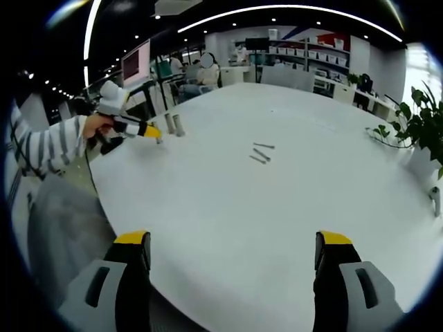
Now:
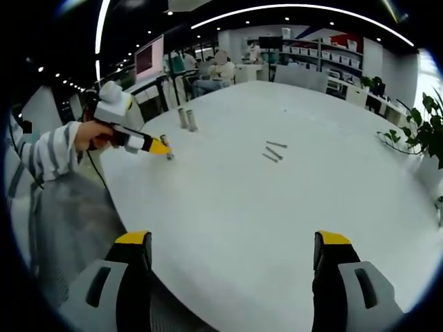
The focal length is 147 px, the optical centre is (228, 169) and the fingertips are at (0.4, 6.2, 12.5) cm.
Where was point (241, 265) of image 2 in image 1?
[236, 268]
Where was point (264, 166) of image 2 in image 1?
[252, 167]
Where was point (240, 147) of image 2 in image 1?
[227, 150]
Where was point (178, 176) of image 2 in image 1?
[168, 179]
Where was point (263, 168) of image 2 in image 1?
[252, 170]
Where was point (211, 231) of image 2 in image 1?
[203, 234]
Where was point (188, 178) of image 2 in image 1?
[177, 182]
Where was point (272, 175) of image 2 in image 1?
[261, 176]
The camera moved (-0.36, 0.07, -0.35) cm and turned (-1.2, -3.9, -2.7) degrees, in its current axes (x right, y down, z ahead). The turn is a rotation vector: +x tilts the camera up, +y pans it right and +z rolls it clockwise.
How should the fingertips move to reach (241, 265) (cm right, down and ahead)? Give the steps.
In image 1: (236, 268)
Lens distortion: too large to triangulate
Depth by eye ≈ 15.5 cm
Right of the camera ≈ 1.7 cm
Down from the camera ≈ 12.1 cm
From the fingertips = (right, down, depth) - fingertips = (1.7, 12.1, 15.5) - (0.4, 6.2, 12.5) = (1.3, 5.9, 3.0) cm
If I closed now, would that point be between the fingertips? no
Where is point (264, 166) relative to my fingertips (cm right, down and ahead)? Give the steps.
In image 1: (252, 167)
Lens distortion: small
Corrected for the turn = (252, 167) rotated by (1.2, 3.9, 2.7) degrees = (263, 165)
Shift in x = 263 - 264 = -1 px, too small to triangulate
Depth by eye ≈ 28.4 cm
Right of the camera = (x - centre x) * depth / focal length = (264 - 228) * 28.4 / 147 = 7.0 cm
Down from the camera = (y - centre y) * depth / focal length = (166 - 169) * 28.4 / 147 = -0.6 cm
From the fingertips = (right, down, depth) - fingertips = (7.0, -0.6, 28.4) - (0.4, 6.2, 12.5) = (6.6, -6.8, 15.9) cm
If I closed now, would that point be between the fingertips? no
